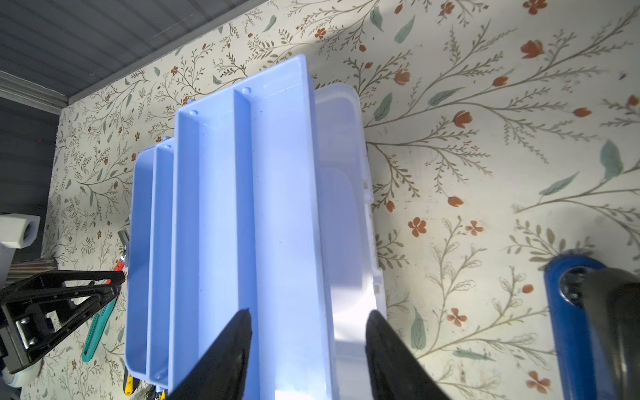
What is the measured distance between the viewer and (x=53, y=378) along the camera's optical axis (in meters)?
0.485

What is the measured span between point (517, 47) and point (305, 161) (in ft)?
0.727

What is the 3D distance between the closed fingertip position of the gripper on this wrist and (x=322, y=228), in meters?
0.048

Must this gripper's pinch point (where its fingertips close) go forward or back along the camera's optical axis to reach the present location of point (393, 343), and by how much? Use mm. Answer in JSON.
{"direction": "back", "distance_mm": 21}

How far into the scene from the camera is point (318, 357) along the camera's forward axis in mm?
137

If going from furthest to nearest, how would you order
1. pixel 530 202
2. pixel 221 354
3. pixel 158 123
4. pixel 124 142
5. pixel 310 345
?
1. pixel 124 142
2. pixel 158 123
3. pixel 530 202
4. pixel 310 345
5. pixel 221 354

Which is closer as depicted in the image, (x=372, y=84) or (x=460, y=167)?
(x=460, y=167)

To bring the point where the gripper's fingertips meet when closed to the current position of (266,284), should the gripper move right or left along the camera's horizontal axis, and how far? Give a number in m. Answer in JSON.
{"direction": "left", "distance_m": 0.028}

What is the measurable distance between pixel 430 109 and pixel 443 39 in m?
0.069

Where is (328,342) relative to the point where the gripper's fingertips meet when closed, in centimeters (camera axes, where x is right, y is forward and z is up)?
(1.2, 2.3, -2.2)

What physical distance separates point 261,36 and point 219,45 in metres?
0.090

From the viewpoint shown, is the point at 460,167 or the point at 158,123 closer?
the point at 460,167

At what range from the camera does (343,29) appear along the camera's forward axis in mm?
280

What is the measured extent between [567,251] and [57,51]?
898mm

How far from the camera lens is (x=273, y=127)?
172 mm

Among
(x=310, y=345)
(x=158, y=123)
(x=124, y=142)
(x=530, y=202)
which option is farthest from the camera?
(x=124, y=142)

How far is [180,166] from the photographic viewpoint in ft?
0.599

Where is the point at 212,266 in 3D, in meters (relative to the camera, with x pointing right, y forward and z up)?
(-0.076, 0.176, -0.052)

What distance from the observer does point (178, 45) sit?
1.423ft

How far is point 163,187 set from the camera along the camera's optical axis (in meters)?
0.212

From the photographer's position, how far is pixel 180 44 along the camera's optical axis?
0.432 m

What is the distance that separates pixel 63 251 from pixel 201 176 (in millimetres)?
617

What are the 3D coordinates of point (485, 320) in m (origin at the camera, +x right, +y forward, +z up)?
(0.150, 0.190, -0.100)

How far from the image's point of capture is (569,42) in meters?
0.187

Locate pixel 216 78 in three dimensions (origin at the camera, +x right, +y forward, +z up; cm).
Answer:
(-15.2, 37.2, 18.2)

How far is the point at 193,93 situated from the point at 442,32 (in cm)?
37.5

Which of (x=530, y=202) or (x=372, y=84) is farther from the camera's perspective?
(x=372, y=84)
